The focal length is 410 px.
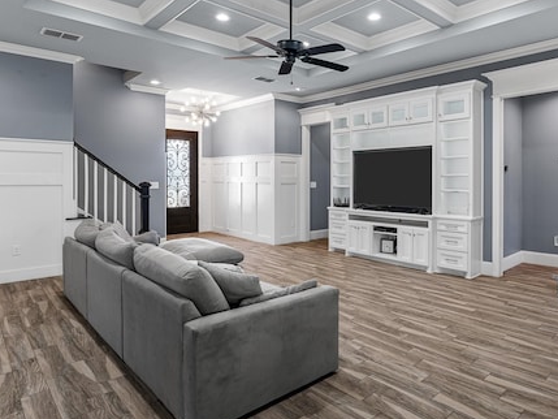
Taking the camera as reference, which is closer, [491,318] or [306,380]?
[306,380]

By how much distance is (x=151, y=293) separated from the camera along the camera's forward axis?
2.47 meters

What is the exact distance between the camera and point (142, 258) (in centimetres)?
273

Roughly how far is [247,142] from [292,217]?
6.24 ft

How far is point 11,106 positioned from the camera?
5496mm

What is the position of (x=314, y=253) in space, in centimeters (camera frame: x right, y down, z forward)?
(64, 76, 719)

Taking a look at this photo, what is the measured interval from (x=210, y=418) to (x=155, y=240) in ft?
8.81

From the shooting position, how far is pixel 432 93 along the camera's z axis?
544cm

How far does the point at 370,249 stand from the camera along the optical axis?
638 cm

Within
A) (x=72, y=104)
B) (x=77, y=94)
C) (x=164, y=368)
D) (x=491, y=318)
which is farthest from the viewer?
(x=77, y=94)

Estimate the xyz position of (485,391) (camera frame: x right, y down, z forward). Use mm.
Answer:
(1297, 1137, 2440)

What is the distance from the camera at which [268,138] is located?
821 centimetres

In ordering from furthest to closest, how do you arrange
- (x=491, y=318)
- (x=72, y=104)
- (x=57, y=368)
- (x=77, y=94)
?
(x=77, y=94) → (x=72, y=104) → (x=491, y=318) → (x=57, y=368)

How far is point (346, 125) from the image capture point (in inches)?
273

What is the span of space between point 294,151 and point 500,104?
425 cm

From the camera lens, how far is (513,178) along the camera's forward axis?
223 inches

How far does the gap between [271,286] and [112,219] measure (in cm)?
453

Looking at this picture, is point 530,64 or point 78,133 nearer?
point 530,64

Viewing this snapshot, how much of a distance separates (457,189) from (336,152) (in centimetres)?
237

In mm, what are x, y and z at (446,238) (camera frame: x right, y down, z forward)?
(2324, 405, 5371)

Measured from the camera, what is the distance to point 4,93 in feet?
17.9

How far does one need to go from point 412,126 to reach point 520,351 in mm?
3709

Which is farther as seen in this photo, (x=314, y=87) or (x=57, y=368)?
(x=314, y=87)
